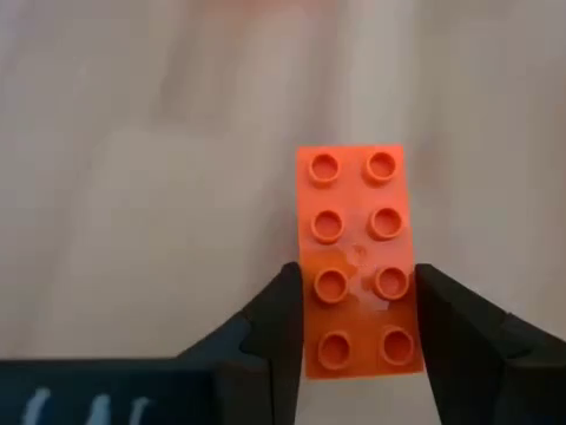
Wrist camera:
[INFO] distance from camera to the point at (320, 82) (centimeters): 16.9
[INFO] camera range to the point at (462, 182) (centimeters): 15.9
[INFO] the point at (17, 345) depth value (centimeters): 12.7
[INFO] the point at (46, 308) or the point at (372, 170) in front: point at (372, 170)
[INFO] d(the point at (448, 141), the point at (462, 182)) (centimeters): 2.0
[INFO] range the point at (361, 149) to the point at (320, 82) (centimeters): 7.4
